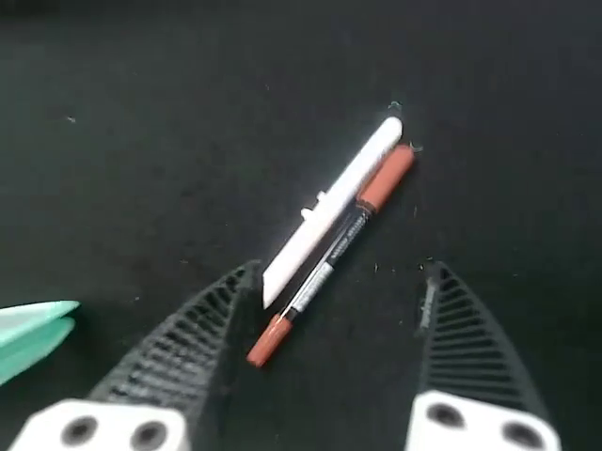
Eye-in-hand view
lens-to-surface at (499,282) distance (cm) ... 21.6
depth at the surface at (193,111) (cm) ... 28.9
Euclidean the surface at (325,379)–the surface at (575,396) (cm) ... 11.2
